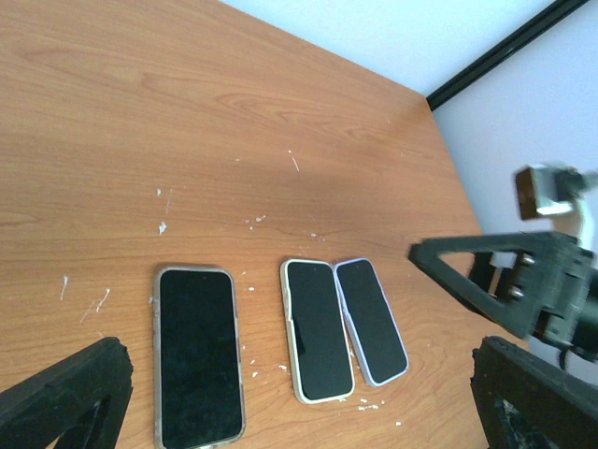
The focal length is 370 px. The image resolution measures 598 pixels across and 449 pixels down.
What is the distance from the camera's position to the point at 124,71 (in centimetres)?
39.7

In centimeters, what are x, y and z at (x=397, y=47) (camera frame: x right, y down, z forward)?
(20.6, -36.2, 73.8)

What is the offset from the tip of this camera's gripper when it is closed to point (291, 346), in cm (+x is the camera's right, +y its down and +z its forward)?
(-0.6, 8.9, 28.1)

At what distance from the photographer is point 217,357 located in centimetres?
32.4

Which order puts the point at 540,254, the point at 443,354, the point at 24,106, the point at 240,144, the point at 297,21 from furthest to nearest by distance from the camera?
the point at 297,21, the point at 443,354, the point at 240,144, the point at 24,106, the point at 540,254

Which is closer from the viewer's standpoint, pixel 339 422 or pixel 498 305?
pixel 498 305

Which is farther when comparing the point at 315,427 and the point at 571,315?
the point at 315,427

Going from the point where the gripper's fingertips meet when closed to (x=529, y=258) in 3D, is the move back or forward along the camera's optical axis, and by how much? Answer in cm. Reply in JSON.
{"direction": "forward", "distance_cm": 12.4}

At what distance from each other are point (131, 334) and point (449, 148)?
841 millimetres

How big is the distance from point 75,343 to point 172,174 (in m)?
0.183

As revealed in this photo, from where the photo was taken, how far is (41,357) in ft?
0.843

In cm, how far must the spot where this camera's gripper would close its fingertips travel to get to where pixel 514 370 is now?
4.9

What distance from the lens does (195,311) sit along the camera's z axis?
32.9cm

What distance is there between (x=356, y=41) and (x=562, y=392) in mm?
746

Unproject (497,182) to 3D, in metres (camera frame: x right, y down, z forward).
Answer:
(0.446, -0.095, 0.803)

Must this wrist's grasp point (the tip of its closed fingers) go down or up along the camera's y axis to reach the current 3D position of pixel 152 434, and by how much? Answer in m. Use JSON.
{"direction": "down", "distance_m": 0.126}

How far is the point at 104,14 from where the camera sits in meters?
0.410

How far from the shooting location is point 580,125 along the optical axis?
0.692 metres

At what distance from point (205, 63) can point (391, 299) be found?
40.9cm

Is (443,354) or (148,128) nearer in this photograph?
(148,128)

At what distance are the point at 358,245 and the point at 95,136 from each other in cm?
34.6

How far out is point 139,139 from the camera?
37.4 centimetres

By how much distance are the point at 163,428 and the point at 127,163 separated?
239mm

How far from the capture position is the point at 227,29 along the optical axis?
536 mm

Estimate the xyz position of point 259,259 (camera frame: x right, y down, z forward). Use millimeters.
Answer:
(-41, 37, 405)

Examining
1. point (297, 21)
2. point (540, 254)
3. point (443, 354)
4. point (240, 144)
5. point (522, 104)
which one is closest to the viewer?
point (540, 254)

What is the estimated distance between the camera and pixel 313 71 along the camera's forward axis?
2.079 ft
